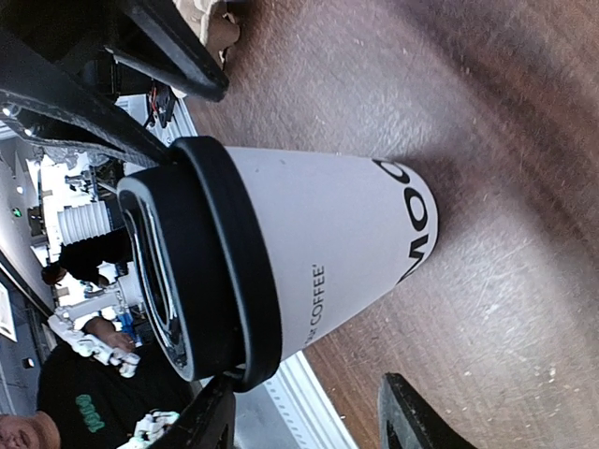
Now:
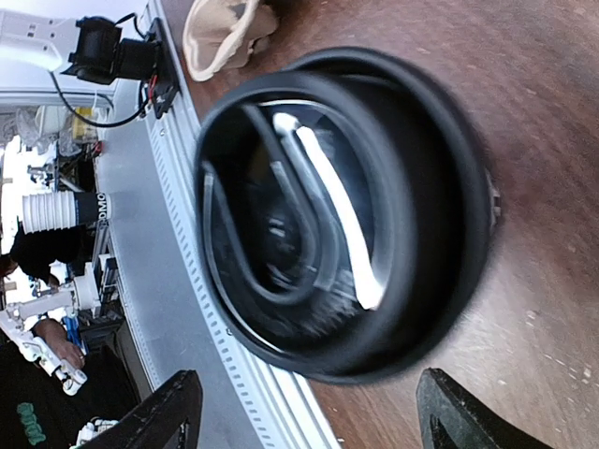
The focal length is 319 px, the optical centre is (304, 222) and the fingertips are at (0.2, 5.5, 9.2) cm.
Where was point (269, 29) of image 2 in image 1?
[233, 37]
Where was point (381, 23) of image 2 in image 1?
[320, 20]
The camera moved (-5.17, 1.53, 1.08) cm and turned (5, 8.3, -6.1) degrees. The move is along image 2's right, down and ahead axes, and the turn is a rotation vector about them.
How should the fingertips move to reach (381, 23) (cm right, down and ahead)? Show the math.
In image 1: (320, 20)
Lens distortion: too large to triangulate
Depth by eye ~ 17.2 cm
Right of the camera ~ 4.9 cm
Down from the camera ~ -12.7 cm
Offset = (right, down, depth) - fingertips = (4.9, -12.7, 17.2) - (0.2, 5.5, 9.2) = (4.7, -18.2, 8.0) cm
Between the fingers? no
